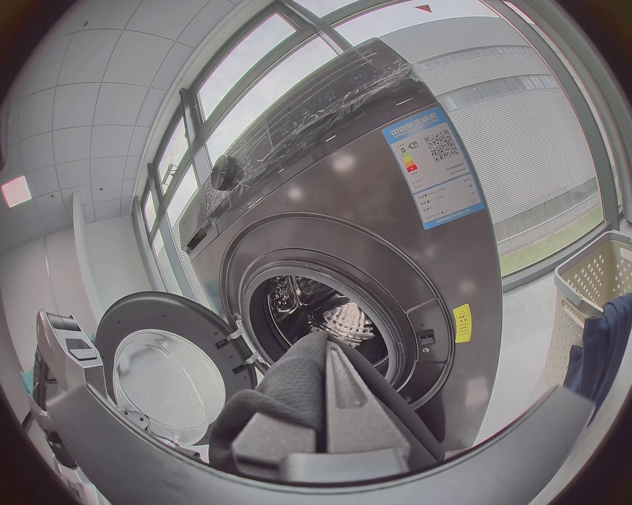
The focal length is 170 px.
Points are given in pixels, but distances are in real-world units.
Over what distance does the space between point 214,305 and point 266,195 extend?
1.161 feet

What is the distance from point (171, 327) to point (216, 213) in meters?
0.278

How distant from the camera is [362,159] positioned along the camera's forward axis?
159 millimetres

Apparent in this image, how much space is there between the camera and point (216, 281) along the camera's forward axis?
1.178 feet

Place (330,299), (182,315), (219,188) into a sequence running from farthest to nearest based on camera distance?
(330,299)
(182,315)
(219,188)

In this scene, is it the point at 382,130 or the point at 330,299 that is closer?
the point at 382,130

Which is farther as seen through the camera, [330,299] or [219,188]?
[330,299]

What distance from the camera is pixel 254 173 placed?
21.5 cm

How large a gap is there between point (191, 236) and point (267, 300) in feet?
0.776

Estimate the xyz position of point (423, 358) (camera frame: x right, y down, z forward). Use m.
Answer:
(0.147, 0.147, 0.188)

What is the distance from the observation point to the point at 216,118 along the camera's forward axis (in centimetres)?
118.0

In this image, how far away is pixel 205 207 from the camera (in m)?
0.292

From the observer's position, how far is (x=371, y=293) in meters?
0.203

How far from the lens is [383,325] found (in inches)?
7.85

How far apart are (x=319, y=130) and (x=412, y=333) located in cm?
27.0

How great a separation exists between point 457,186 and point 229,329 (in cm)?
47.6

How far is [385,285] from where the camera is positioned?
0.635ft

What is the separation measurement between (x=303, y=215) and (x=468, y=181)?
182mm

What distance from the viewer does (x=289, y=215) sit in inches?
8.58

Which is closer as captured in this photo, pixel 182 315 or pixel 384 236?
pixel 384 236

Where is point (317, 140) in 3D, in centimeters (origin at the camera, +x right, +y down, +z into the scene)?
(0.1, -12.5, 17.1)

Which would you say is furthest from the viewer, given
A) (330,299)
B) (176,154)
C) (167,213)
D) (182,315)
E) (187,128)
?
(167,213)

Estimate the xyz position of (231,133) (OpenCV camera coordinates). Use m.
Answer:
(-0.734, -1.023, 1.200)
